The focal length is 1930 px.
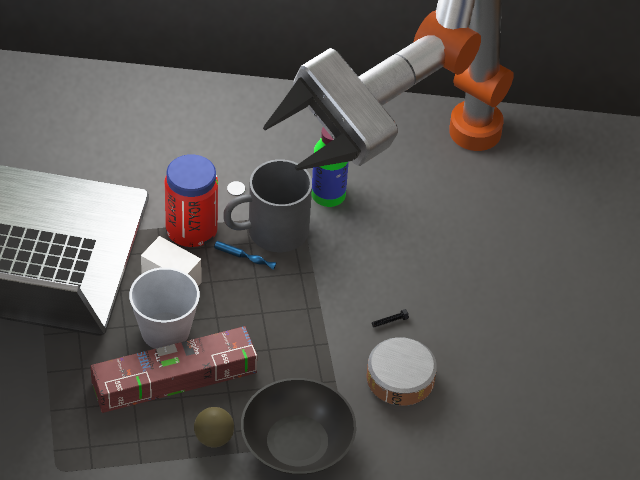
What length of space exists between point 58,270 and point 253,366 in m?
0.29

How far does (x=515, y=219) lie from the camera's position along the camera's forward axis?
2.58 m

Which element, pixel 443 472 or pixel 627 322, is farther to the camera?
pixel 627 322

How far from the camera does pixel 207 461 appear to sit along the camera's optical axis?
2.31 meters

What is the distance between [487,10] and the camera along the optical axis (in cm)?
244.0

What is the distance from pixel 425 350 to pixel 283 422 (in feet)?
0.65

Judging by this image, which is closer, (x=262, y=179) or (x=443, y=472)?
(x=443, y=472)

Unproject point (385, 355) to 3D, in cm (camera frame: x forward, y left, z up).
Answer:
(238.2, -8.1, -14.2)

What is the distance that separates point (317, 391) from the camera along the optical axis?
2.35 metres

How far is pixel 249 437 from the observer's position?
230.6 centimetres

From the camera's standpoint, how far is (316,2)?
8.984 ft

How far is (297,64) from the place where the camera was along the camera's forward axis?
2837 millimetres

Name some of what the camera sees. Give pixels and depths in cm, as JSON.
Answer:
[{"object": "bowl", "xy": [298, 426], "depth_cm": 234.5}, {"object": "box", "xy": [173, 369], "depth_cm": 235.0}]

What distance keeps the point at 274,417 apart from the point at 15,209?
46.8 cm

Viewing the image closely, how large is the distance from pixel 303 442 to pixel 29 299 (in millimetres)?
371

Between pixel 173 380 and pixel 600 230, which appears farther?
pixel 600 230

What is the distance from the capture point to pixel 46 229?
2.52 m

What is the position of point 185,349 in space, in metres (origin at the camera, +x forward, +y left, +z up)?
(2.370, 0.165, -0.134)
